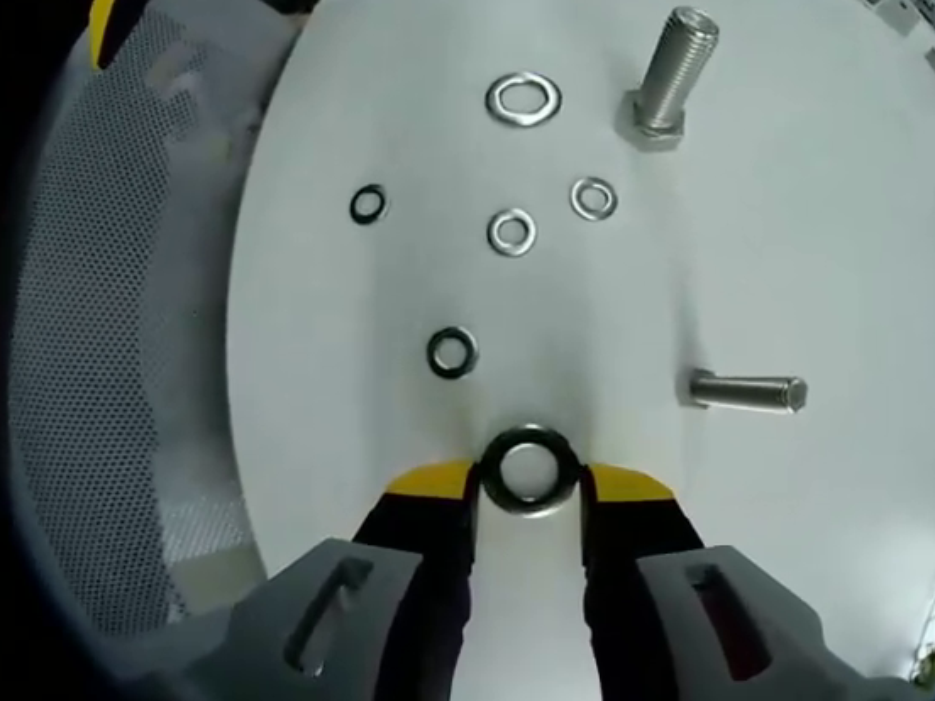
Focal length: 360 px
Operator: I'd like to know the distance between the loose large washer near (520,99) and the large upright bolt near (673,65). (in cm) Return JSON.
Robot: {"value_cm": 7.4}
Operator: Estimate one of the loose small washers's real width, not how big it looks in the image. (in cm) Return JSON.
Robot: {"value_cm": 1.9}
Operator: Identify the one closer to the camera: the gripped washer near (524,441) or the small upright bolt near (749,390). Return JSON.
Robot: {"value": "small upright bolt"}
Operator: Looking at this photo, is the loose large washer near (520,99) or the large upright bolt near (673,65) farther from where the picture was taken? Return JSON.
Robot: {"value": "loose large washer"}
